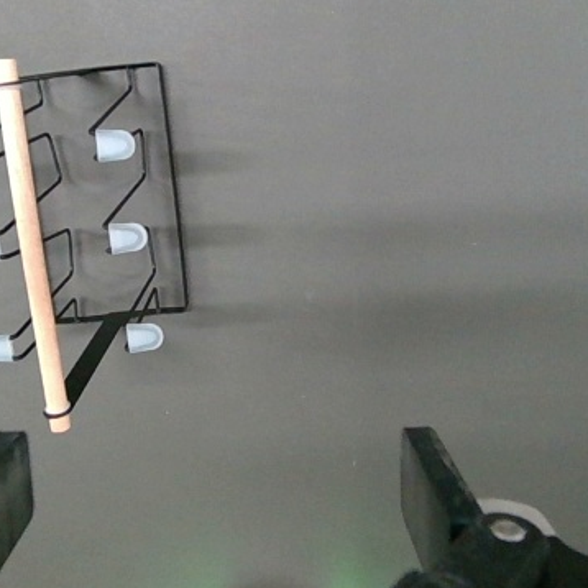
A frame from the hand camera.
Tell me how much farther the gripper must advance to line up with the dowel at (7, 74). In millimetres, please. 222 mm
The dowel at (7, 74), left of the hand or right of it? Left
